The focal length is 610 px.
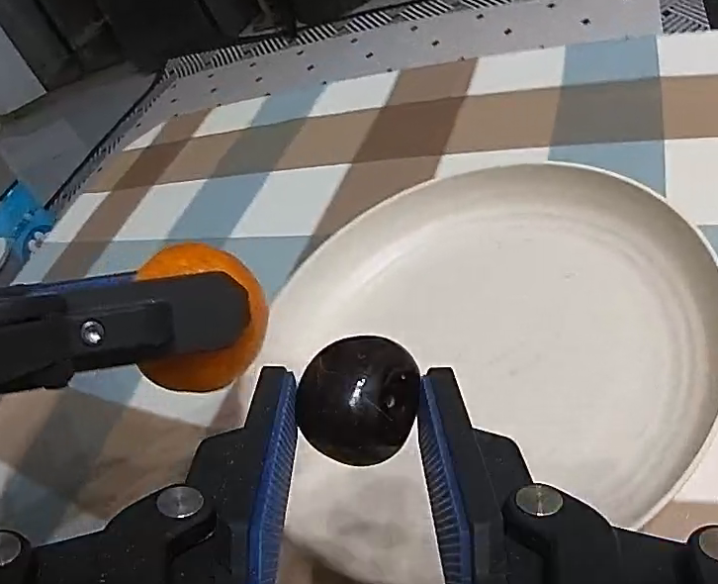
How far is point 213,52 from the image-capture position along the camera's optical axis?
205.5 centimetres

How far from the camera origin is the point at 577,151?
303 millimetres

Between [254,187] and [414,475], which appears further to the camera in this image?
[254,187]

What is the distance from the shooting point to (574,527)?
0.226ft

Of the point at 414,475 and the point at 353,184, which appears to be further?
the point at 353,184

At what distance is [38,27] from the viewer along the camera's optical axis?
7.762 ft

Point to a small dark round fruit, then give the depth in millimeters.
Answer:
(358, 413), 109 millimeters

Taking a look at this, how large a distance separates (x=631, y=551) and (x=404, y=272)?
0.725 feet

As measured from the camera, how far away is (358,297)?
0.284 meters

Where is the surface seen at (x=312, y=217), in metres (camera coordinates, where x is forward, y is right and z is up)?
(0.359, -0.028, 0.044)

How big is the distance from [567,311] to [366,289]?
0.095 m

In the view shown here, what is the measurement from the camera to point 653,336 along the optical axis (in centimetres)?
21.1

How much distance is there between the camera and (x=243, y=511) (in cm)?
7.6

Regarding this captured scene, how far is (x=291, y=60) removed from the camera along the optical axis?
1709mm

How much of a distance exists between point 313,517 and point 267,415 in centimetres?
12.1

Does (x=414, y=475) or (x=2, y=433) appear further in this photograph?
(x=2, y=433)

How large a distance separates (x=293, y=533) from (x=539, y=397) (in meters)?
0.101

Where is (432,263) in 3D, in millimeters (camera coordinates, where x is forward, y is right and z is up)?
(281, 34, 13)
